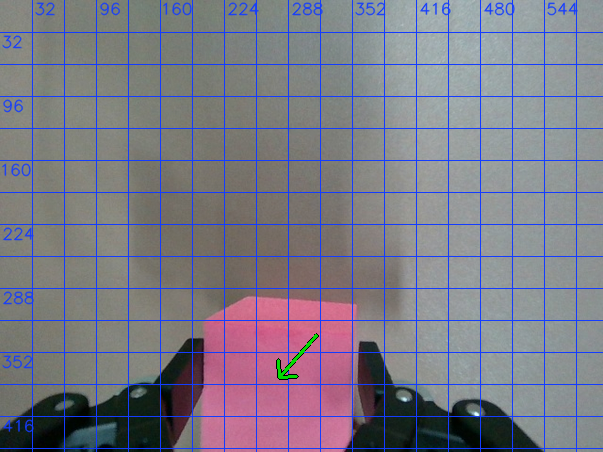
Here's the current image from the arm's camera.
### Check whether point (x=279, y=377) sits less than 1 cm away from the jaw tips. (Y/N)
N

